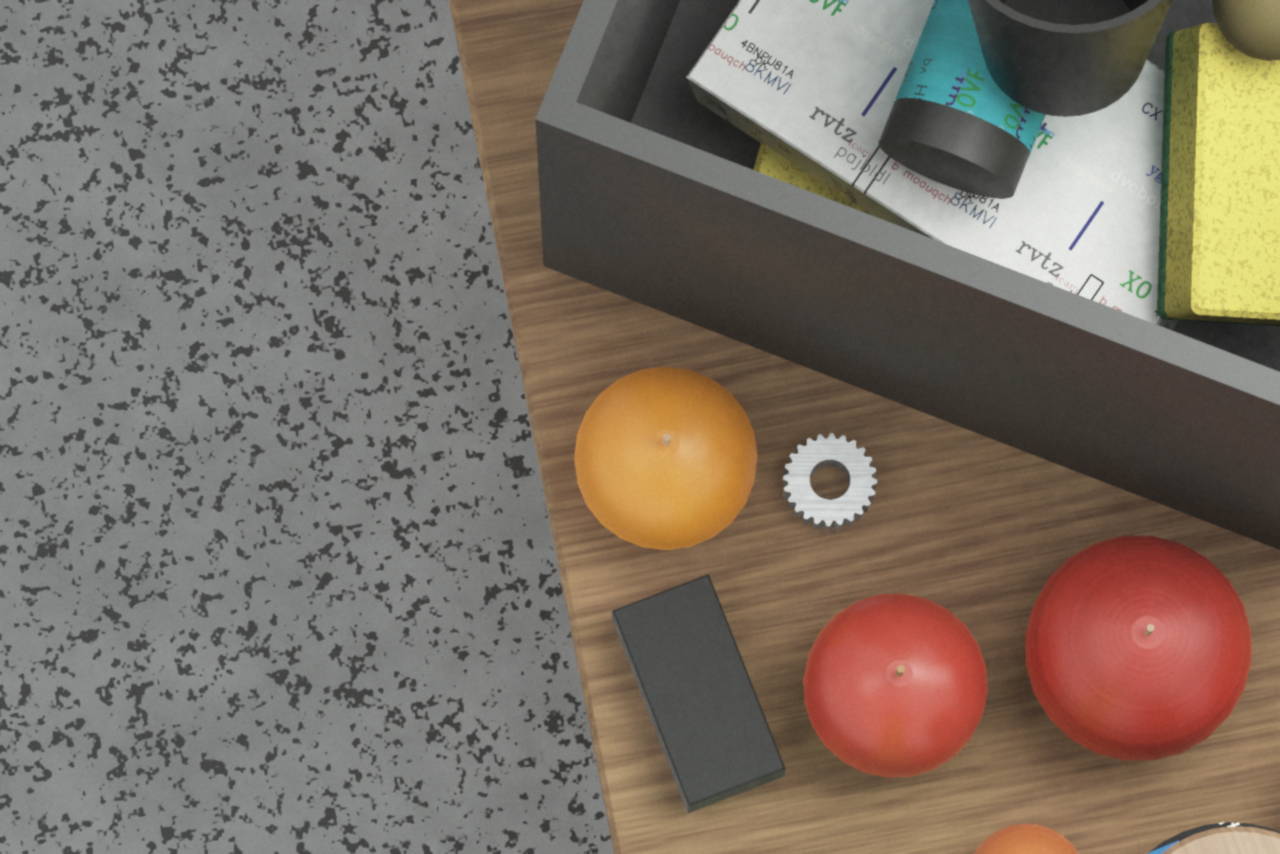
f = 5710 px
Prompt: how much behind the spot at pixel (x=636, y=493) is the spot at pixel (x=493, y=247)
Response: I'd say 0.98m.

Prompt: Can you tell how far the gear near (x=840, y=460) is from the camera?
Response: Estimated at 2.02m.

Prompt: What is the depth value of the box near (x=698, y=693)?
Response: Estimated at 1.99m.

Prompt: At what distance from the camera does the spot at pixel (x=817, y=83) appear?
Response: Somewhere near 1.98m.

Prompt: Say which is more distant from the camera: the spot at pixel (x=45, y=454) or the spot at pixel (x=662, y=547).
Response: The spot at pixel (x=45, y=454), it's more distant.

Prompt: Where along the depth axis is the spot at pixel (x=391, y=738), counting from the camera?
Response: Around 2.91m.

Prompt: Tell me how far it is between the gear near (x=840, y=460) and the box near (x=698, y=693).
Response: My estimate is 0.10m.

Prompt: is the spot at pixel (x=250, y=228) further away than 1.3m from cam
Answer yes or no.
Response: Yes

